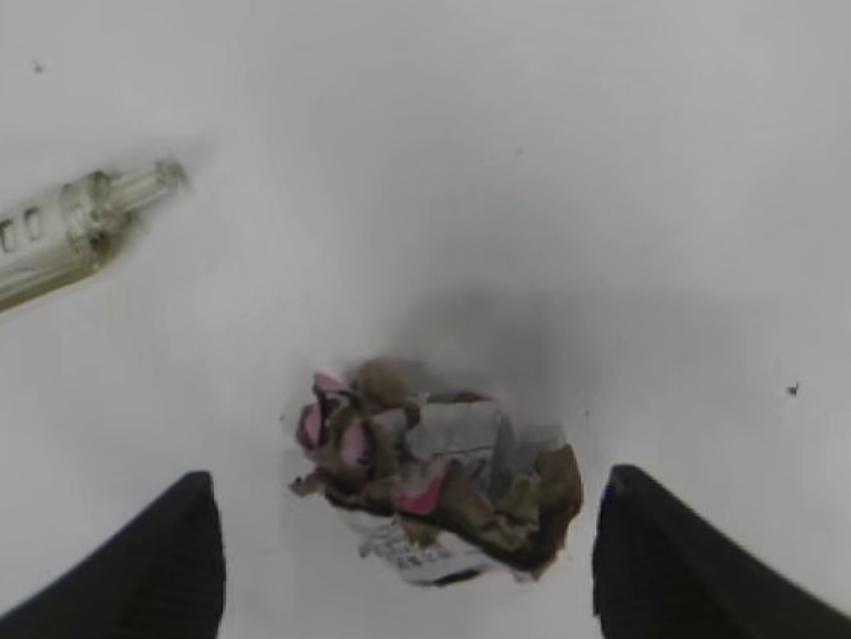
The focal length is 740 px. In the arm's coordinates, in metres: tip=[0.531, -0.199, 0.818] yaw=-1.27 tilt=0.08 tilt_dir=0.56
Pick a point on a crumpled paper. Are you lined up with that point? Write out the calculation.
Crumpled paper: at (439, 484)
Spot straight below the gripper: (403, 464)
Gap right in the picture: about 0.006 m
Gap up in the picture: about -0.003 m
Picture right, in the arm's axes = (cos(yaw), sin(yaw)) = (cos(-1.27), sin(-1.27)) = (0.296, -0.955)
Picture up, in the arm's axes = (-sin(yaw), cos(yaw)) = (0.955, 0.296)
Move = gap right * picture right + gap up * picture up = 0.006 * (0.296, -0.955) + (-0.003) * (0.955, 0.296) = (-0.001, -0.007) m
Goal = tip + move = (0.531, -0.199) + (-0.001, -0.007) = (0.530, -0.206) m
Distance to move = sqrt((-0.001)^2 + (-0.007)^2) = 0.007 m
Lined up (within 0.02 m)? 0.007 < 0.02, so yes
